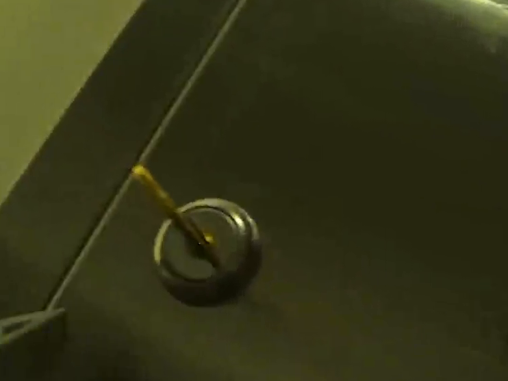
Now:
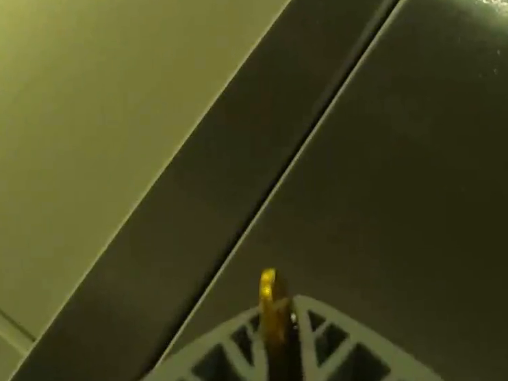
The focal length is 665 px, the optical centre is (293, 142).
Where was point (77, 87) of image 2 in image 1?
out of view
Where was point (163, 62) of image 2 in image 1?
[71, 6]
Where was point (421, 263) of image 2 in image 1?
[304, 158]
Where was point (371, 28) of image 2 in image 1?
out of view
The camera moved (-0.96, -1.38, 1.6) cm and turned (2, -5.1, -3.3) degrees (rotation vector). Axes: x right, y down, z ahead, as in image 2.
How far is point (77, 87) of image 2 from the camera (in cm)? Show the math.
Match in image 1: out of view, so can't triangulate
Depth ≈ 17.9 cm
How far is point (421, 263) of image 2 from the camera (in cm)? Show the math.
Match in image 1: (304, 158)
Lens distortion: small
Without the rotation = (304, 158) rotated by (-2, 5.1, 3.3) degrees = (362, 184)
Shift in y = 184 − 263 = -79 px
Pixels from centre = 184 − 142 = 42 px
Depth = (focal length × move down − pixels from centre × move ahead) ÷ shift = (665 × (-1.38) − 42 × 1.6) ÷ (-79) = (-917.7 − 67.2) ÷ (-79) = -984.9 ÷ (-79) = 12.5 cm
